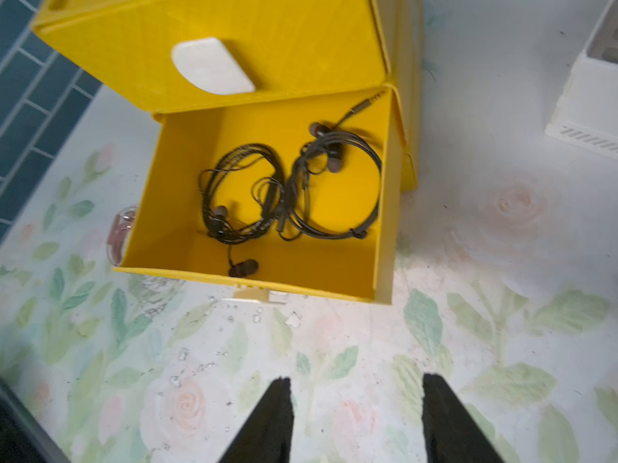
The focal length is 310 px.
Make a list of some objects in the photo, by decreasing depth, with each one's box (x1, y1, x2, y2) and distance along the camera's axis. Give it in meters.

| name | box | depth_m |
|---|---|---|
| yellow drawer box | [118, 87, 403, 303] | 0.254 |
| black wired earphones | [199, 92, 384, 278] | 0.248 |

